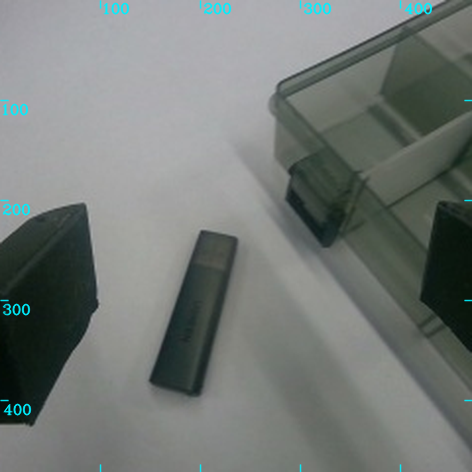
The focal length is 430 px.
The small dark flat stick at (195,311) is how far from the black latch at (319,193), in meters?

The vector from the black latch at (319,193) to the small dark flat stick at (195,311) has a length of 0.061 m.

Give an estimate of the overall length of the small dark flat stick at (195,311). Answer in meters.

Taking its longest dimension, the small dark flat stick at (195,311) measures about 0.061 m.

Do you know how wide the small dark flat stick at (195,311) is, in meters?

Edge to edge, the small dark flat stick at (195,311) spans 0.016 m.

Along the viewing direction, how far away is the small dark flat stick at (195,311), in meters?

The small dark flat stick at (195,311) has a depth from the camera of 0.154 m.

